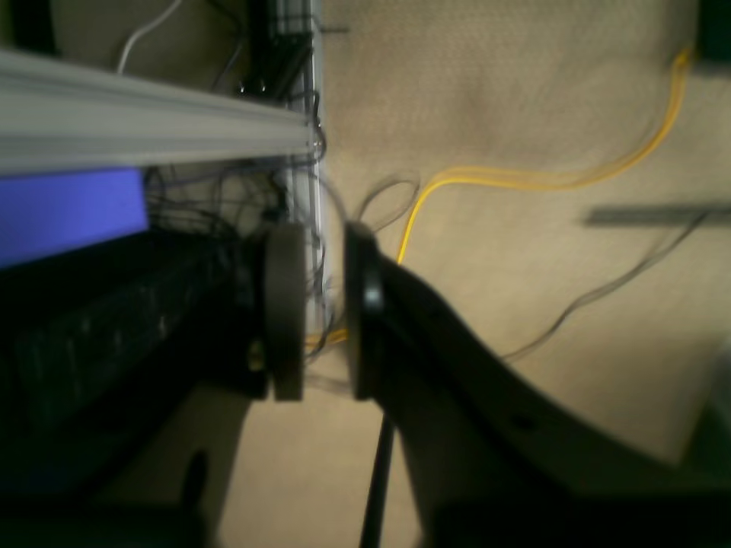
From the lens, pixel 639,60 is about 41.5 cm away.
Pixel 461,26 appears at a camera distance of 41.9 cm.
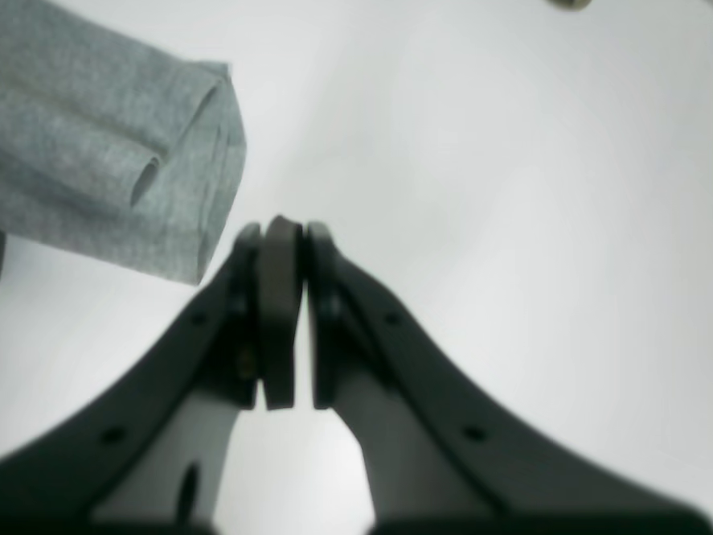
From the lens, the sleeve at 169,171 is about 27.3 cm away.
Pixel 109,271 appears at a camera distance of 24.9 cm.
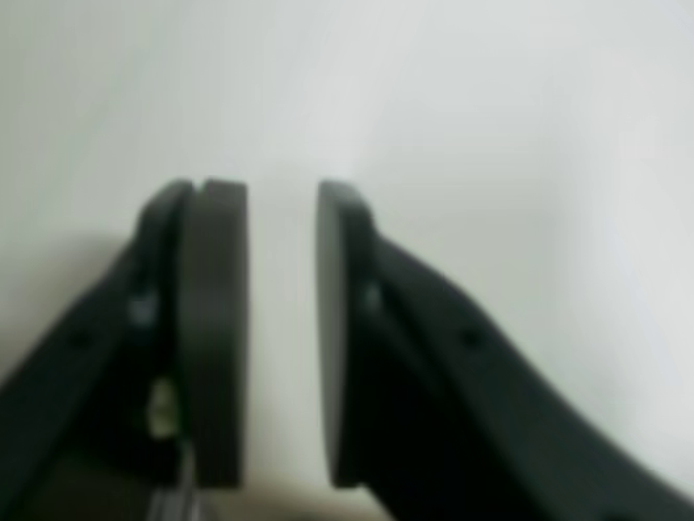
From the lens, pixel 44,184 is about 15.9 cm away.
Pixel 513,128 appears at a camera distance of 15.6 cm.
